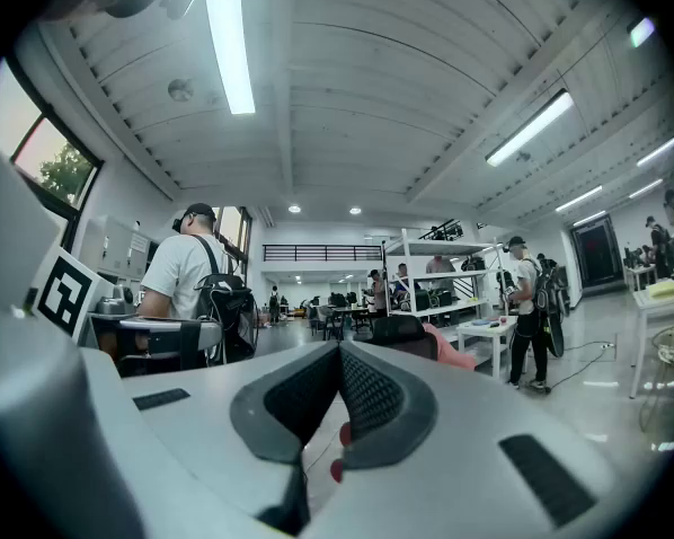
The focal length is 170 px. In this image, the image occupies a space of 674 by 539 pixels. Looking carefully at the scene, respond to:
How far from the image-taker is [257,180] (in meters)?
2.139

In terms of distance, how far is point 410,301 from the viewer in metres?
1.762

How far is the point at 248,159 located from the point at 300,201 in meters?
0.910

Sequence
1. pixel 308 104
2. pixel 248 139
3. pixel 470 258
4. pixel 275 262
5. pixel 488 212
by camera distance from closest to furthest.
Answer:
1. pixel 308 104
2. pixel 248 139
3. pixel 470 258
4. pixel 488 212
5. pixel 275 262

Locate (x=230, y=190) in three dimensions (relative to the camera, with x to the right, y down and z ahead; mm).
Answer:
(-1588, -1159, 2135)

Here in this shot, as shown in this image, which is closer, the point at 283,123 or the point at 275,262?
the point at 283,123

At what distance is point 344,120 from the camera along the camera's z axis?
1323 millimetres

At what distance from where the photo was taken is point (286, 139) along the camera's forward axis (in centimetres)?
132.3

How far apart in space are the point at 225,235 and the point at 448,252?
5544 mm

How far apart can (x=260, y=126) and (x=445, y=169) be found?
219.9cm

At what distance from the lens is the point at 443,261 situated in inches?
110.32

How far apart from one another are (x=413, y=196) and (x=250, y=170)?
2.438 meters

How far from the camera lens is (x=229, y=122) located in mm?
1174

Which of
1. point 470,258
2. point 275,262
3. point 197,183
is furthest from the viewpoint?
point 275,262

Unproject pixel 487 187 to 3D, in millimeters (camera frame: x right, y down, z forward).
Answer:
(2688, -1420, 2227)

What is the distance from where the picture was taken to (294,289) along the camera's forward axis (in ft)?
20.790

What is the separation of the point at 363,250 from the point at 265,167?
4.563 metres

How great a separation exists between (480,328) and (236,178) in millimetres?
3648

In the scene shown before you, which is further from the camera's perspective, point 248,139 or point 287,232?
point 287,232

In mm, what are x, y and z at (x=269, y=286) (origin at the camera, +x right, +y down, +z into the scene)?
(-2503, 669, 6133)

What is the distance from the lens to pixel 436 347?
965mm

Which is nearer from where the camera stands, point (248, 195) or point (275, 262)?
point (248, 195)

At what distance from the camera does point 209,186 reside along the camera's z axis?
2.072 meters
